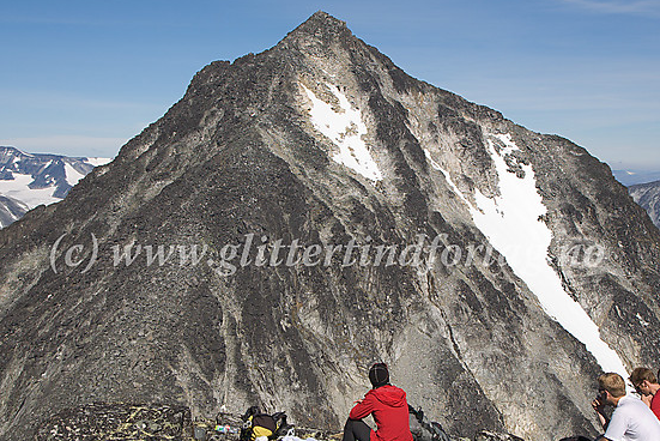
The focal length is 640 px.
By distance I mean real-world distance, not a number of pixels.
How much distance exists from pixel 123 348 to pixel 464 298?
32639 mm

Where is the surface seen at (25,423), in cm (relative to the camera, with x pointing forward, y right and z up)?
(3664, -1797, -1198)

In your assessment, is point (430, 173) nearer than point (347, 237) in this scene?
No

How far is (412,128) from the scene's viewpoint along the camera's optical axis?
77066mm

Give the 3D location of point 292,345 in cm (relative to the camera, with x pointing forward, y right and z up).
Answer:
(4918, -291, -981)

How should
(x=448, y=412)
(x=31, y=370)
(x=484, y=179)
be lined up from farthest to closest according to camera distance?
(x=484, y=179), (x=448, y=412), (x=31, y=370)

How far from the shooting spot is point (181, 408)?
44.0ft

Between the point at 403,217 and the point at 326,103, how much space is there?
16649 mm

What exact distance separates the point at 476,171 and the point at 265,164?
30295 millimetres

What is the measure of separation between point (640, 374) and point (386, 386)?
5.10 meters

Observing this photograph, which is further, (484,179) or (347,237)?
(484,179)

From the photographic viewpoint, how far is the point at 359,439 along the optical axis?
11941 millimetres

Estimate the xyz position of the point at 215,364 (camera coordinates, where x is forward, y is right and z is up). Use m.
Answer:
(42.54, -7.82, -9.81)

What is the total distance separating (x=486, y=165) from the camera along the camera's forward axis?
78821 millimetres

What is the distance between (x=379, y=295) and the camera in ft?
188

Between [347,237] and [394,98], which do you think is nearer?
[347,237]

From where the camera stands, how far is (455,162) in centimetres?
7782

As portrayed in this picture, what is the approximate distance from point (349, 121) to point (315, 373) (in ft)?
107

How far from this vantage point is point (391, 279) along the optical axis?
192ft

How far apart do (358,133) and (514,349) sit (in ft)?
93.0

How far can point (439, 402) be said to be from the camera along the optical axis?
50868 mm

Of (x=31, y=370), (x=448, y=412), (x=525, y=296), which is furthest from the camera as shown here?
(x=525, y=296)

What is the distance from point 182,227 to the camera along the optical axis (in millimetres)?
51519
